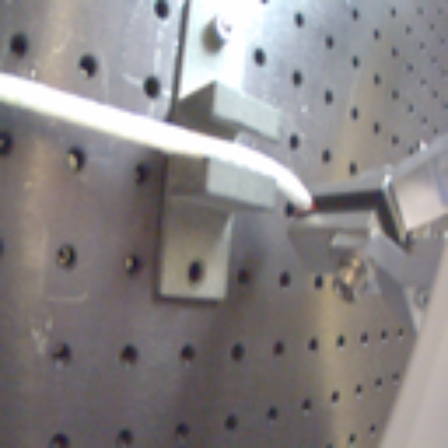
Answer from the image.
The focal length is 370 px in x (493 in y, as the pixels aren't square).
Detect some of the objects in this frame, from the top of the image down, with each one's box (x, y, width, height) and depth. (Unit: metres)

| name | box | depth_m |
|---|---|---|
| gray metal bracket | [175, 0, 109, 140] | 0.112 |
| gray metal bracket | [158, 158, 118, 143] | 0.125 |

